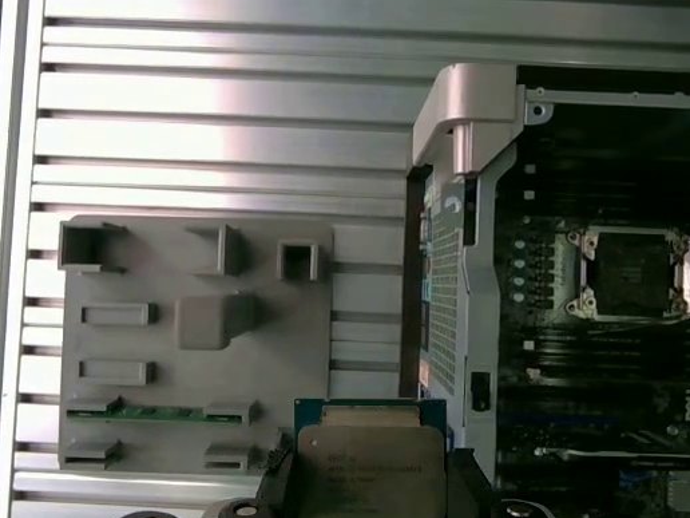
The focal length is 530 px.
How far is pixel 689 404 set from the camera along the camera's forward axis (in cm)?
41.6

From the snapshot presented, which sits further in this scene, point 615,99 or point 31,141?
point 31,141

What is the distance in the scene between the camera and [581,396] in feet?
1.357

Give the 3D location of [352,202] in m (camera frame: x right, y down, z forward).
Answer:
(0.006, -0.046, 0.442)

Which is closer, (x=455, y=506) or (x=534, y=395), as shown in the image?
(x=455, y=506)

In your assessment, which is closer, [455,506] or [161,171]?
[455,506]

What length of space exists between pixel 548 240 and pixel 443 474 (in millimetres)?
305

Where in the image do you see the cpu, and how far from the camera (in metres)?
(368,490), 0.151 metres

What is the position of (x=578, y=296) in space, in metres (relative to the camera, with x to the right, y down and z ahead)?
(0.183, 0.029, 0.416)

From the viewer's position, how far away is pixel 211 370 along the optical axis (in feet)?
1.402

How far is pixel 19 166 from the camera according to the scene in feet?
1.447

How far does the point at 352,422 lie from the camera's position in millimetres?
154

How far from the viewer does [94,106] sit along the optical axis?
446 mm

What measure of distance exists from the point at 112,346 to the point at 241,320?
4.83 inches

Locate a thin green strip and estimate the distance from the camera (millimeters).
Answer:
(161, 410), 417 millimeters

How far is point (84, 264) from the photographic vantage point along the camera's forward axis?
394mm

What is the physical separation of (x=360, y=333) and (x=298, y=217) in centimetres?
10.9

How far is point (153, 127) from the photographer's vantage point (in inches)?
17.51

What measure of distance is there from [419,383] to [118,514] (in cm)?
26.7
